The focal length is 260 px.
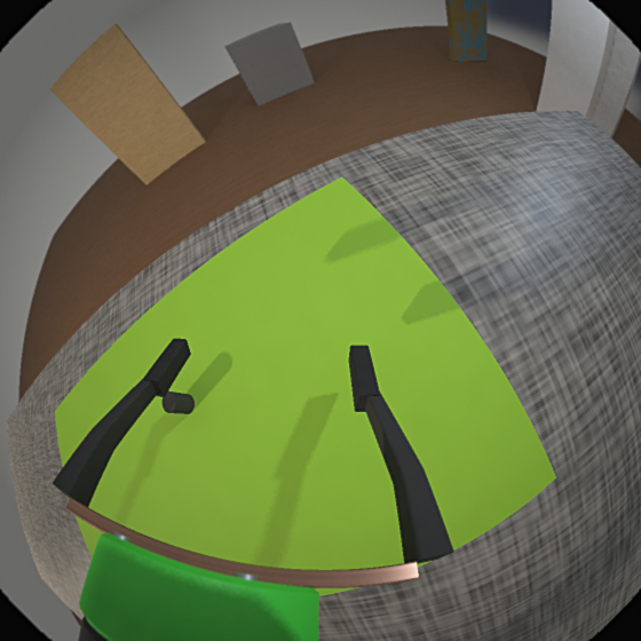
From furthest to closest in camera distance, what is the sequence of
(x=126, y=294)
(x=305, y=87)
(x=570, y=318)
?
(x=305, y=87), (x=126, y=294), (x=570, y=318)

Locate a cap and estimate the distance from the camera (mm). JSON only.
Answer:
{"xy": [177, 403], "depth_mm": 172}

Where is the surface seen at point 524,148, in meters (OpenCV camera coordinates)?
(0.232, -0.196, 0.183)

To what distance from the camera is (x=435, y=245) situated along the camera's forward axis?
7.01 inches

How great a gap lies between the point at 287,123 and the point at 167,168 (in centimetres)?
113.8

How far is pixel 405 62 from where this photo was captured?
56.65 inches

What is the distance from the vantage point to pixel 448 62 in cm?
133.0

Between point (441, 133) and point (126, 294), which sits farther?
point (126, 294)

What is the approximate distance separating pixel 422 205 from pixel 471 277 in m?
0.07

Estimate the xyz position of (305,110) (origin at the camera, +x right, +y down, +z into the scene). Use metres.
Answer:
(-0.107, -1.457, 1.391)

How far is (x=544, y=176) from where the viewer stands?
0.548ft

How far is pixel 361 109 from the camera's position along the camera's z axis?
1236mm

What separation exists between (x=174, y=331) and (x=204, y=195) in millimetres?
1442

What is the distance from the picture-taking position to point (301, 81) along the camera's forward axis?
1.52 m

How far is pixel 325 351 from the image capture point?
17.6cm

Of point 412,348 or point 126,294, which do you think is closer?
point 412,348

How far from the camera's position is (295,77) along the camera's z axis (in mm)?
1472

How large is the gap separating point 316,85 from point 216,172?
3.976 ft
